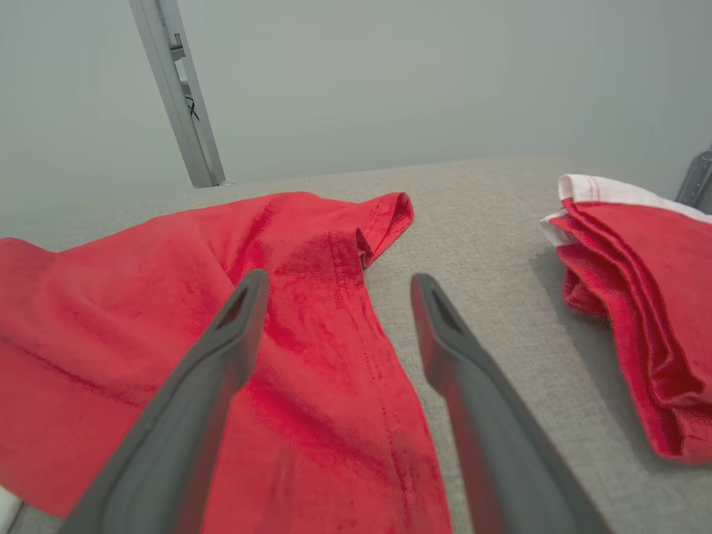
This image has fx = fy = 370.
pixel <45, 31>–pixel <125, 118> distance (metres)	0.16
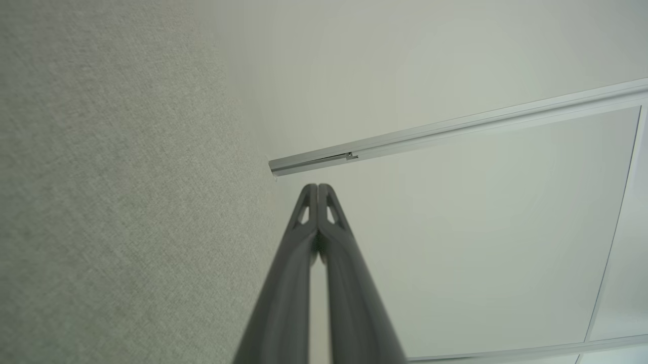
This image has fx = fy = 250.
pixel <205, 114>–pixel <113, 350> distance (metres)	0.21
